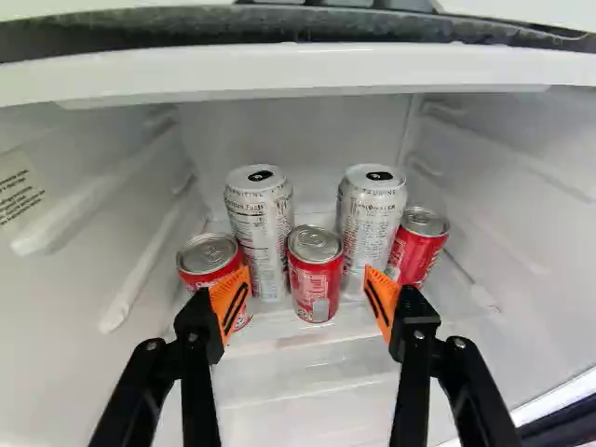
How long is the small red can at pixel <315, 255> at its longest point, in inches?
4.2 inches.
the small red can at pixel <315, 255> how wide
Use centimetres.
4.9 centimetres.
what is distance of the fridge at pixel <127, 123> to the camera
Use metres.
0.215 metres.
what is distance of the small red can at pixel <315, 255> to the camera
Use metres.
0.200 metres.
